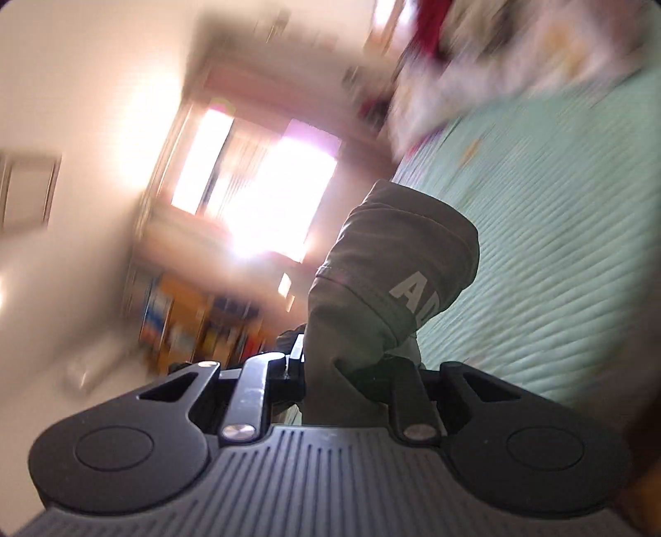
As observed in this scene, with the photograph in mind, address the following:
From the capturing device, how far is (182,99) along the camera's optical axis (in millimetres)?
2427

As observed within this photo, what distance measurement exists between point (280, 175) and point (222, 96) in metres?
1.018

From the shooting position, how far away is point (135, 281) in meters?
2.993

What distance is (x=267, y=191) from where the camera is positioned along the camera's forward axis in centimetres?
290.2

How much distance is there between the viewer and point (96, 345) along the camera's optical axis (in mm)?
2432

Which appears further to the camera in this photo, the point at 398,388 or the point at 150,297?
the point at 150,297

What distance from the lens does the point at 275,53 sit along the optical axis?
7.933ft

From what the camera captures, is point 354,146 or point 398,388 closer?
point 398,388

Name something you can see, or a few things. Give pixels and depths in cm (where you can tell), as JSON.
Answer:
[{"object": "bright window", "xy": [265, 190]}, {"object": "bedspread", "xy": [558, 248], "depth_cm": 28.7}]

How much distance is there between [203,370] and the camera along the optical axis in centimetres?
8.2

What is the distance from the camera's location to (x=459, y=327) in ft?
1.433

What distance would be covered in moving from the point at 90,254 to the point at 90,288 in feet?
1.344

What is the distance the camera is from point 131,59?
1.466 m

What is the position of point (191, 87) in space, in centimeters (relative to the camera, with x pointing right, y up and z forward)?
(-138.9, 178.2, 244.0)

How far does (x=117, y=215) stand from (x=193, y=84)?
147.3 cm

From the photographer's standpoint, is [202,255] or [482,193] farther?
[202,255]

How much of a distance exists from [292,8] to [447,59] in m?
1.823

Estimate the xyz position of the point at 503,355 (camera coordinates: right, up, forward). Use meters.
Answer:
(0.202, -0.103, 0.313)
